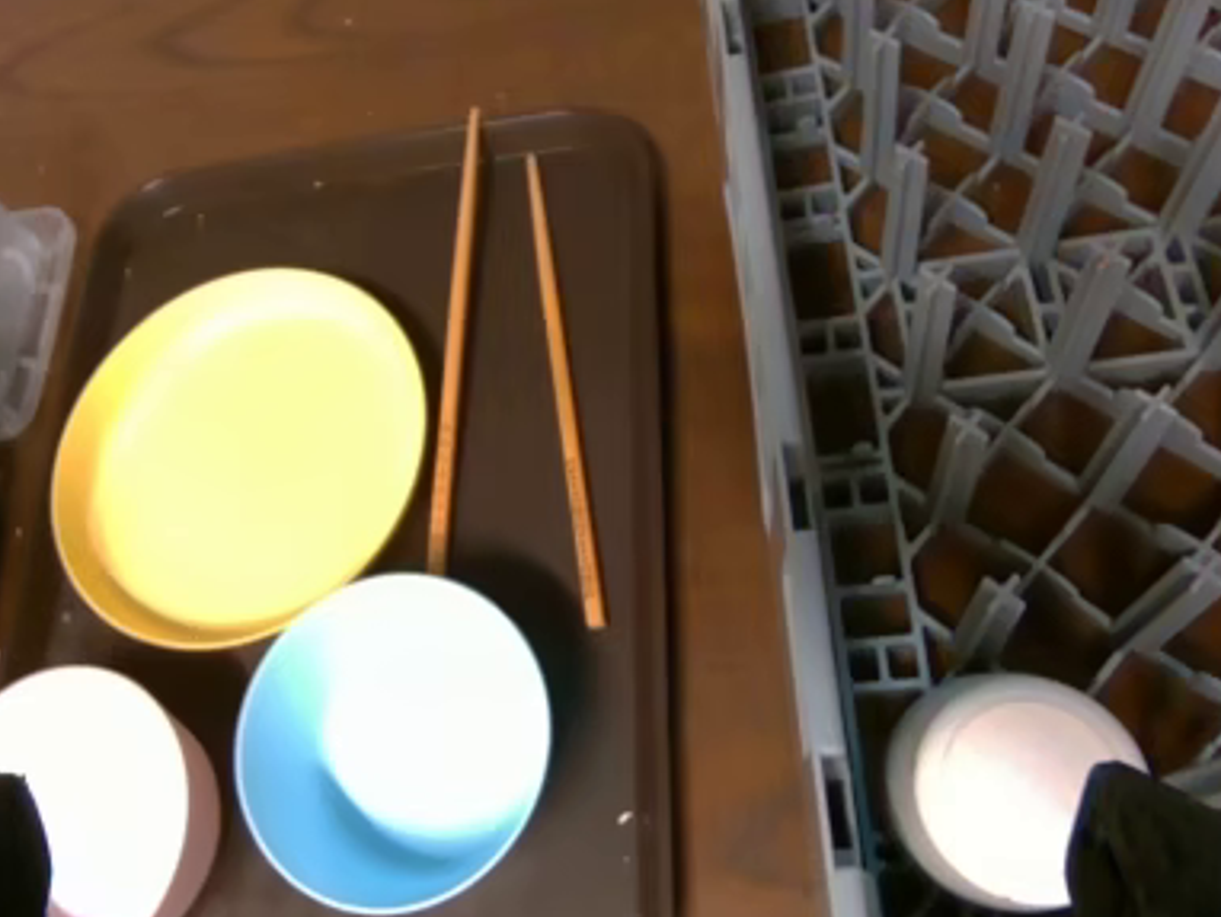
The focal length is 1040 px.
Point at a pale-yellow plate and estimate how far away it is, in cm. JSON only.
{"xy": [244, 436], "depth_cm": 48.7}
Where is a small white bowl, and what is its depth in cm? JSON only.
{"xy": [75, 730], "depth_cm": 42.8}
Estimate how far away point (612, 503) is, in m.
0.431
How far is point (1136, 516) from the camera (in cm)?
37.0
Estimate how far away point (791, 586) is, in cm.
30.5
